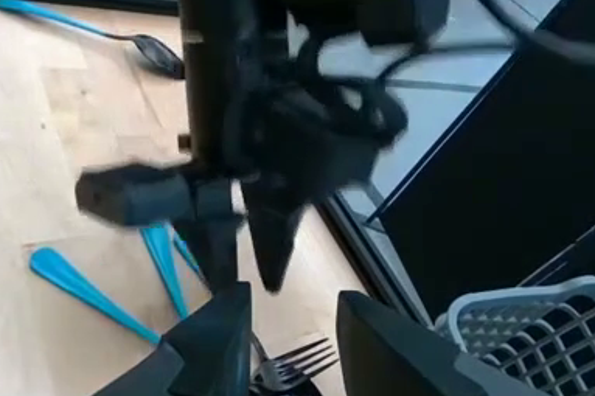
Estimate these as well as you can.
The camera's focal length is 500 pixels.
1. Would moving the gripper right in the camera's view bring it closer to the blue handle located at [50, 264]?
No.
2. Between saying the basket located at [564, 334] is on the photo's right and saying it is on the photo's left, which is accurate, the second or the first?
The first.
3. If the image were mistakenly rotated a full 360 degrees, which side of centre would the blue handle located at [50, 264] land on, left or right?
Left.
